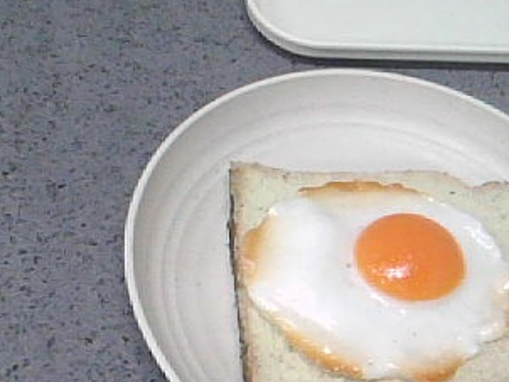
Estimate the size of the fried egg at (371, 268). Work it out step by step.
Real size ≈ 9.0 cm
Opposite edges: (301, 192), (461, 364)
Size in the image = √((461 − 301)² + (364 − 192)²) = 235 px
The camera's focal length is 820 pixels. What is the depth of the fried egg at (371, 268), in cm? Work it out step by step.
Distance = focal length × real size / size in the image = 820 × 9.0 / 235 = 31.4 cm
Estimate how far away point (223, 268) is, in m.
0.324
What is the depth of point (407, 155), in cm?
36.9
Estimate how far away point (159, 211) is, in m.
0.318
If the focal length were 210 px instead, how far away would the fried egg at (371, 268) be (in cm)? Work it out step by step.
Distance = focal length × real size / size in the image = 210 × 9.0 / 235 = 8.0 cm
